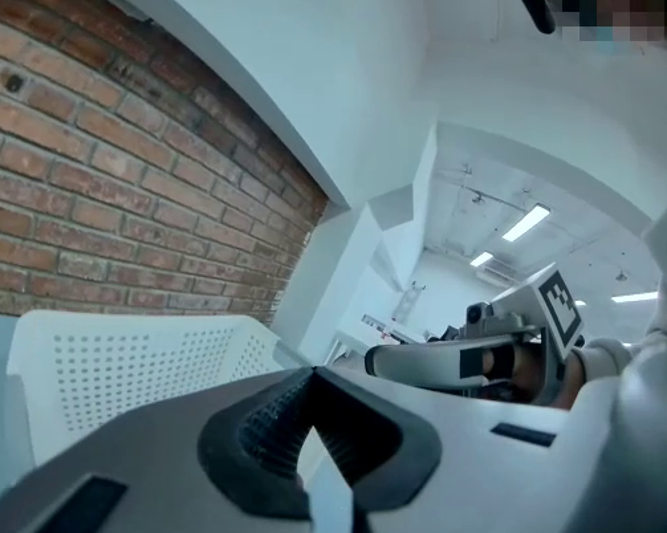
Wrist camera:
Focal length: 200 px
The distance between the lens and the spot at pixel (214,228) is 52 centimetres.
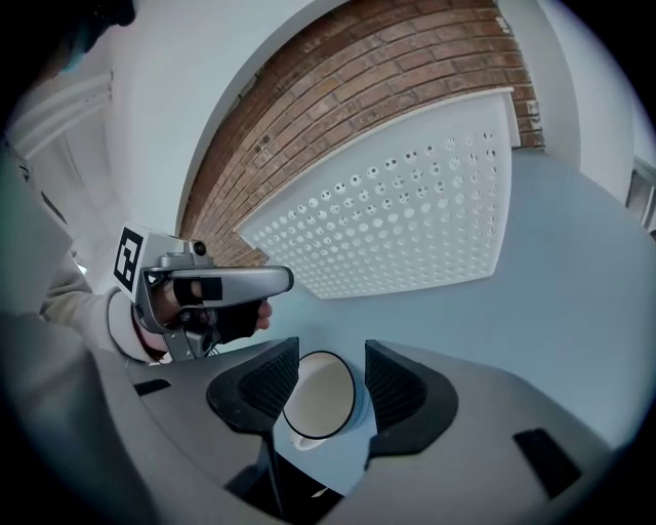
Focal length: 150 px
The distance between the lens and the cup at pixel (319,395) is 22 centimetres.
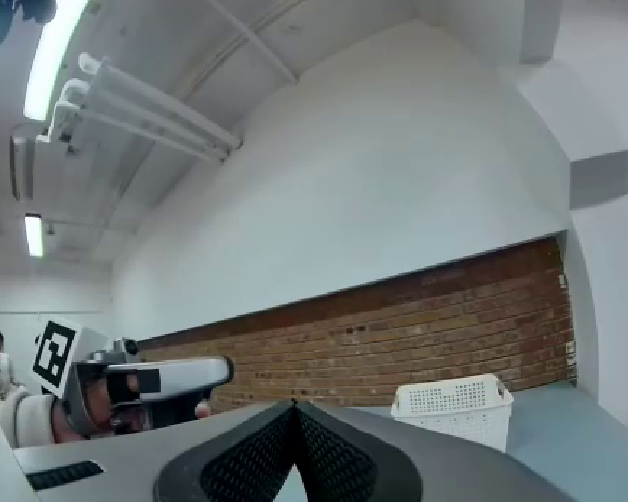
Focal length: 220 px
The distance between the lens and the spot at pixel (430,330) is 97 centimetres.
